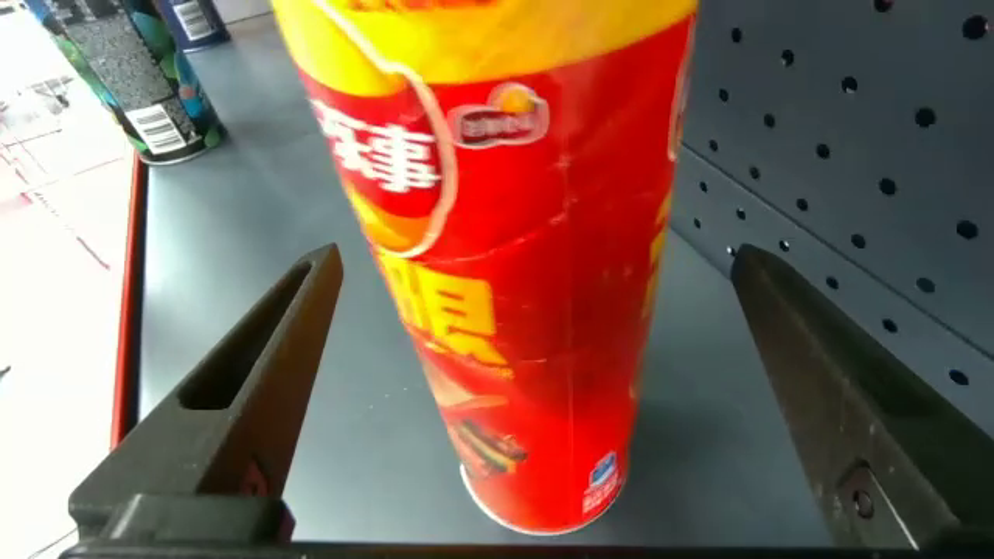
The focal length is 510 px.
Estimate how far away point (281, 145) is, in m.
0.405
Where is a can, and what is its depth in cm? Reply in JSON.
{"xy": [109, 33], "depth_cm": 33.3}
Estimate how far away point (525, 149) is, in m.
0.071
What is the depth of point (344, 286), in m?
0.292
